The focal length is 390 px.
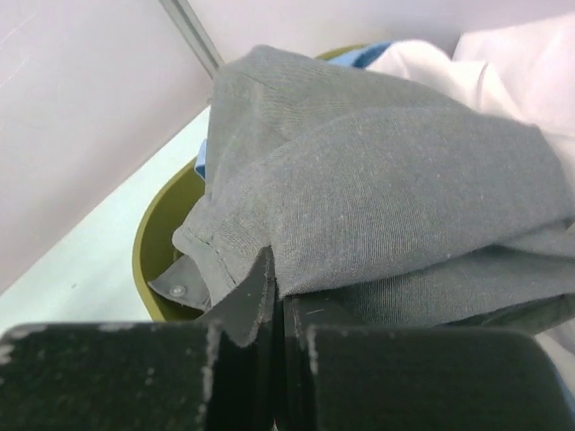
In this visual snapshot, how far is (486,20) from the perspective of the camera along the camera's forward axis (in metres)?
0.228

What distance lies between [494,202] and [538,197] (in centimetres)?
2.2

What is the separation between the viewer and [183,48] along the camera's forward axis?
652mm

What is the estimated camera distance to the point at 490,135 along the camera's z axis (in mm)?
141

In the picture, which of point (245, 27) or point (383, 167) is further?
point (245, 27)

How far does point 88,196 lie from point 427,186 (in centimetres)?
69.5

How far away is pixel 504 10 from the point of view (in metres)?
0.215

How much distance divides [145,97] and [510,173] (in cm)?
64.0

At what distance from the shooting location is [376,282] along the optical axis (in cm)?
11.5

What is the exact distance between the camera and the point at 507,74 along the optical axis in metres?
0.208

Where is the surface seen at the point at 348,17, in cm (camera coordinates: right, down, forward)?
(5.1, -16.6, 32.2)

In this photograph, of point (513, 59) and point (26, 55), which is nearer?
point (513, 59)

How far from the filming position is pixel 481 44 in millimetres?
224

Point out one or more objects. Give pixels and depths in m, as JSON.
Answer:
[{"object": "grey shirt", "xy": [388, 181], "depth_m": 0.119}]

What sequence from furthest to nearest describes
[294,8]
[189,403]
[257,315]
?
[294,8]
[257,315]
[189,403]

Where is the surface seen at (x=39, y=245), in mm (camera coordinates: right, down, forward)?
(-436, 53, 668)

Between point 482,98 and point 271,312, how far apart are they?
0.182 meters

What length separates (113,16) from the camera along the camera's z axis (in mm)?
562
